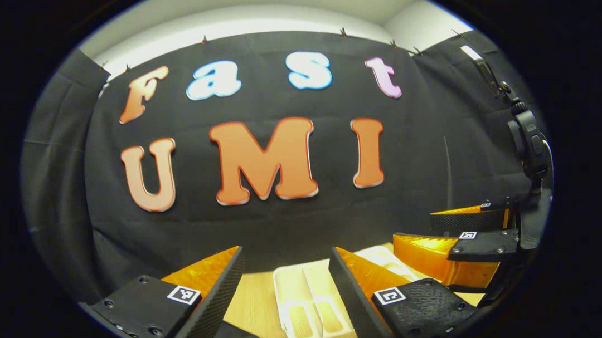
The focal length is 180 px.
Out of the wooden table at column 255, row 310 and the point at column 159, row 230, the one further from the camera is the point at column 159, row 230.
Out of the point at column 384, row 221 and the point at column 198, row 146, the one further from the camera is the point at column 384, row 221.
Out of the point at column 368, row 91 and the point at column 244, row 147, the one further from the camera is the point at column 368, row 91.
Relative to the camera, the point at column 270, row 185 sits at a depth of 23.9 inches.
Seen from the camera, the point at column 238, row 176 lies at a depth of 23.2 inches.
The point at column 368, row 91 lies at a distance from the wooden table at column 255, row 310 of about 41.2 inches.
